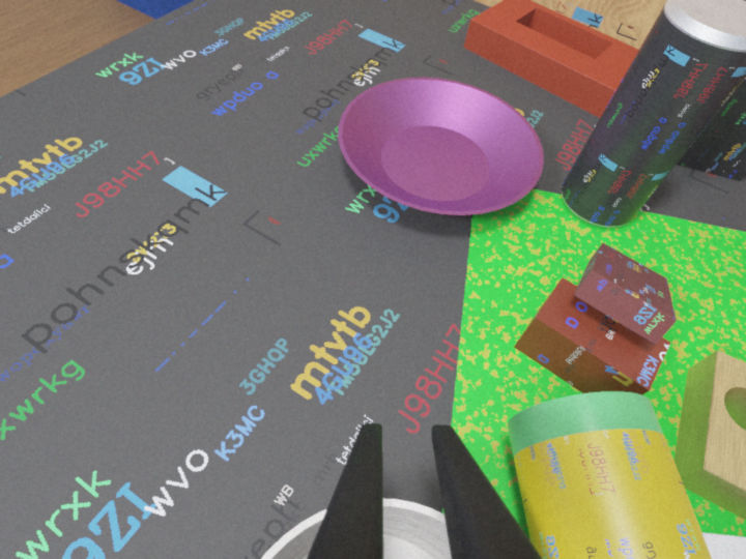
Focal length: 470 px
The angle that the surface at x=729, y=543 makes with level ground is 0 degrees.
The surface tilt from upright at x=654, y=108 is 0 degrees.
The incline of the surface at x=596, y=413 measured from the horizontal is 16 degrees.
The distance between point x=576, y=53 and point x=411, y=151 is 189 millimeters.
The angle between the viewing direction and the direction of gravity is 35 degrees.
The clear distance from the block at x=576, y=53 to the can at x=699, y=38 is 82 millimeters.
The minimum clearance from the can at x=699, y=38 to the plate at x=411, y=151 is 21 millimeters.
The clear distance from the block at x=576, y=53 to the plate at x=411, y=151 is 83 millimeters.
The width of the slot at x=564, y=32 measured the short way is 39 millimeters.
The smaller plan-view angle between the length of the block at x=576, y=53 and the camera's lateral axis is 41 degrees.
